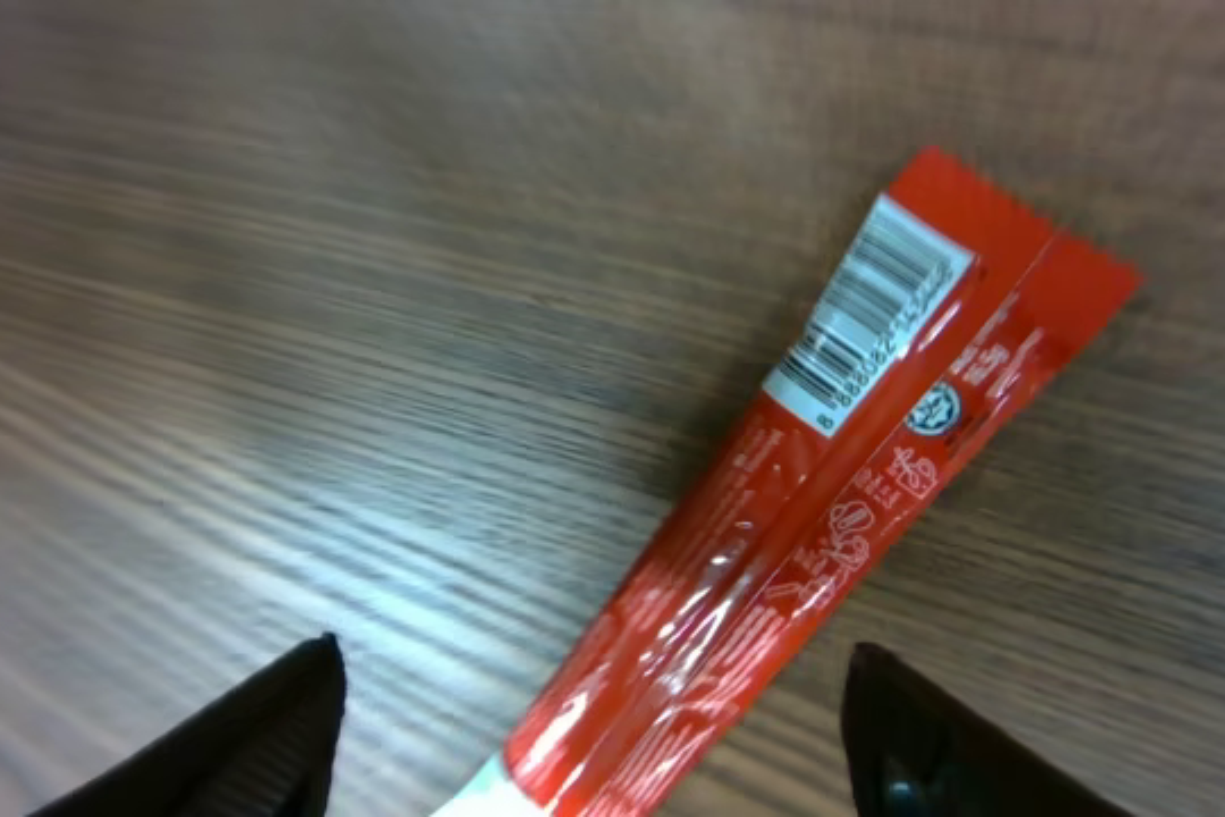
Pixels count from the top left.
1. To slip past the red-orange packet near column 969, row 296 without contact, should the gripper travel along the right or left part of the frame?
left
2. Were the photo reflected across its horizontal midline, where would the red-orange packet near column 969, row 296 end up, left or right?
right
